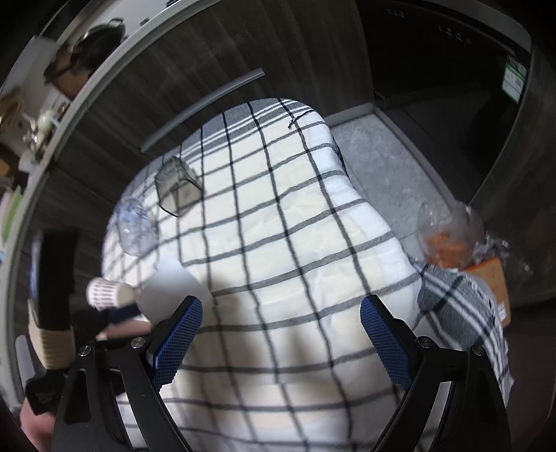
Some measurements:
Measured in 3D, the distance from the spot at (x=257, y=242) to the spot at (x=425, y=122) is 25.5 inches.
In camera coordinates, the spot at (x=297, y=208) has a depth of 10.1 inches.
The direct distance between the spot at (x=345, y=256) and the spot at (x=275, y=228) works out to 3.5 inches.
Of the spot at (x=345, y=256) and the spot at (x=275, y=228), nearest the camera position is the spot at (x=345, y=256).
Measured from the camera, the spot at (x=425, y=122) is 19.2 inches away.
Measured from the camera, the spot at (x=257, y=242) is 10.2 inches away.
The 3D distance between the spot at (x=333, y=184) and the spot at (x=168, y=227) comes to 11.0 inches.
The z-distance from the camera to the spot at (x=168, y=227) is 13.3 inches.
